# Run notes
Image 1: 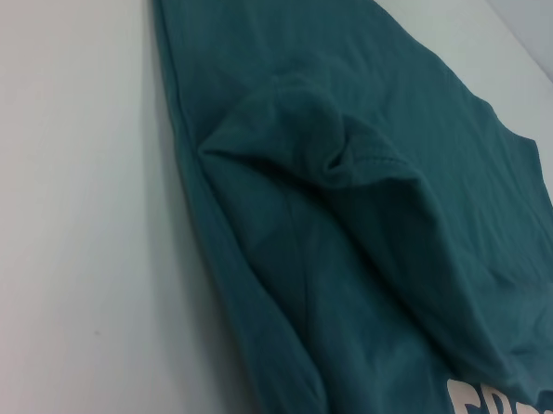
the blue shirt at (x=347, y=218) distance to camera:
270 mm
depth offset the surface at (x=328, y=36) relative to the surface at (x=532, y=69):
-555 mm
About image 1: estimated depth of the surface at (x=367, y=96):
388 mm
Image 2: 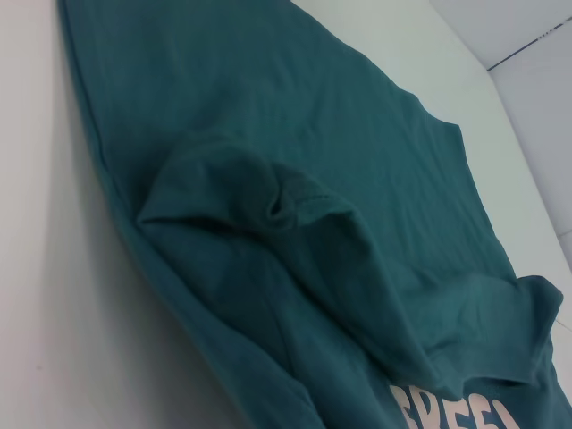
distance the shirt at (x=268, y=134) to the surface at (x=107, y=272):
164 mm
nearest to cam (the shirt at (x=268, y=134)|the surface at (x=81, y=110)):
The surface at (x=81, y=110)
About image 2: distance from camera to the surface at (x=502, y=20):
981 mm
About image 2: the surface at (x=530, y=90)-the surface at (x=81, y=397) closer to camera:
The surface at (x=81, y=397)
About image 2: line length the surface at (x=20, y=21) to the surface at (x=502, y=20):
941 mm
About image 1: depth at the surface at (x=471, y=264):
375 mm
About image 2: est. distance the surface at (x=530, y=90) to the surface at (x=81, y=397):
1012 mm
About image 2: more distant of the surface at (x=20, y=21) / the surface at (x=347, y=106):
The surface at (x=347, y=106)
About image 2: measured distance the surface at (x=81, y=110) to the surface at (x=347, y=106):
270 mm
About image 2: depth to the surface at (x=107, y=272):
211 mm
